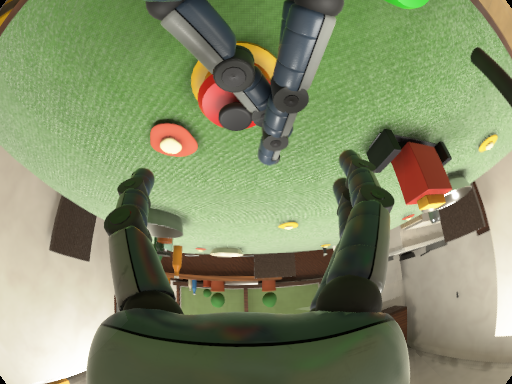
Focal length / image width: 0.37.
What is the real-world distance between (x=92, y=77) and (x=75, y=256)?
1682 mm

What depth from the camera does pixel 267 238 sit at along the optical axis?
108.1cm

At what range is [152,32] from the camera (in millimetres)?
135

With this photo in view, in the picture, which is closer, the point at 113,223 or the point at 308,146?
the point at 113,223

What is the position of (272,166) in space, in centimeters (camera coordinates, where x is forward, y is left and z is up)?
(40.2, -3.5, 5.4)

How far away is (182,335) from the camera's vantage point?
2.7cm

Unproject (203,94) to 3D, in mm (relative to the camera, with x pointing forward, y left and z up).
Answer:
(177, 55, 103)

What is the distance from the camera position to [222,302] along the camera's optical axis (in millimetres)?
2051

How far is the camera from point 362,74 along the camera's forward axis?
0.194 meters

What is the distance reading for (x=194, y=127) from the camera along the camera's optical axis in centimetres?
28.6

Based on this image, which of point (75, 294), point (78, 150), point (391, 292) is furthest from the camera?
point (391, 292)

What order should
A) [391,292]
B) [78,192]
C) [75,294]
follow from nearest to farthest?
[78,192] → [75,294] → [391,292]

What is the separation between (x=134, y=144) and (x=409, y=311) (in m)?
4.484

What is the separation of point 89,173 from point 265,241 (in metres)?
1.009

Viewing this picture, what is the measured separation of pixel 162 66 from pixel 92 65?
0.109 m

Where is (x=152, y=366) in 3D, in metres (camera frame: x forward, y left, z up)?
(0.020, 0.018, -0.031)

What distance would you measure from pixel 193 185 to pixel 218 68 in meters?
0.419

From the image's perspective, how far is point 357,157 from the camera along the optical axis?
10.7 cm

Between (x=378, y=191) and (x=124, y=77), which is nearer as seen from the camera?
(x=378, y=191)

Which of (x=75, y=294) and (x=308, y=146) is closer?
(x=308, y=146)

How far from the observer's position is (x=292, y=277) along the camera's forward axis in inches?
111.36

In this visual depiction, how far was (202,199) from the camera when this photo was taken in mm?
547

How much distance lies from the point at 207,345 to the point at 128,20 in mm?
266
